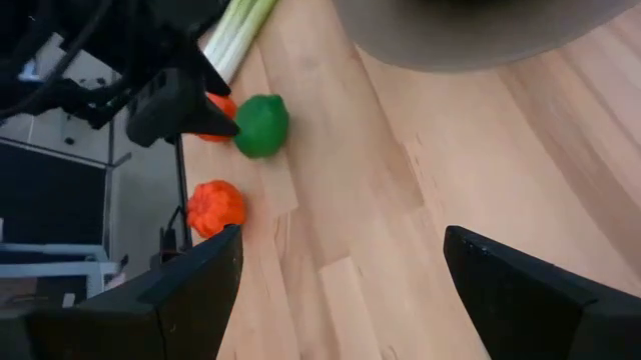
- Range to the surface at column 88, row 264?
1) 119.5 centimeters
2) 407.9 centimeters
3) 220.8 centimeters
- 1
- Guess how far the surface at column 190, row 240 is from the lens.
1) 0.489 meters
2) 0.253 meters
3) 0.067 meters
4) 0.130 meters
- 1
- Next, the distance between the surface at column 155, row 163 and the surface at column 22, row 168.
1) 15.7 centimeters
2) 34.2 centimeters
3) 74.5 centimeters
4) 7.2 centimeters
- 3
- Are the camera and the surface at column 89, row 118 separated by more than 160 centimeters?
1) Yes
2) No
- 2
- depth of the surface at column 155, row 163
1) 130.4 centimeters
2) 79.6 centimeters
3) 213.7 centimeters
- 3
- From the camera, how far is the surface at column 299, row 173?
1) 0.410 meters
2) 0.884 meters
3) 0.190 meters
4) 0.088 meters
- 1
